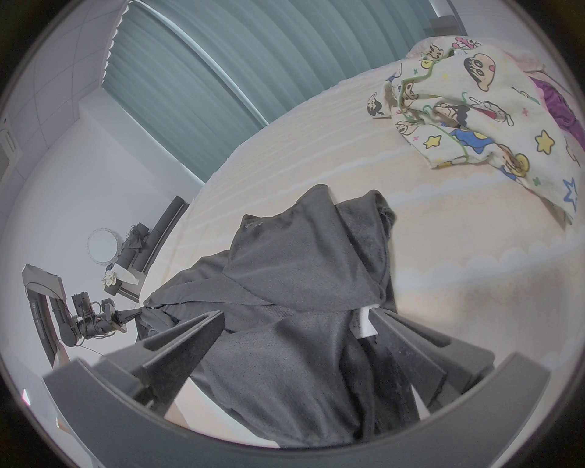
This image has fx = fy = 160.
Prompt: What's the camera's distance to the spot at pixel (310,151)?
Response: 299 mm

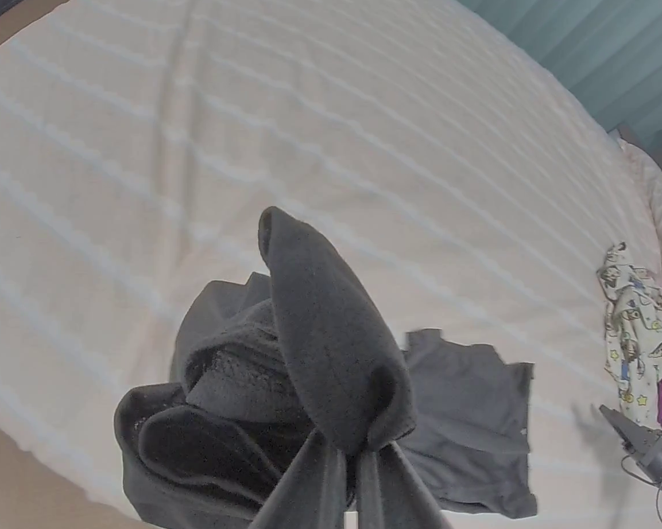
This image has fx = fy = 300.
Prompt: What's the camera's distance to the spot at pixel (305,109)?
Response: 365 mm

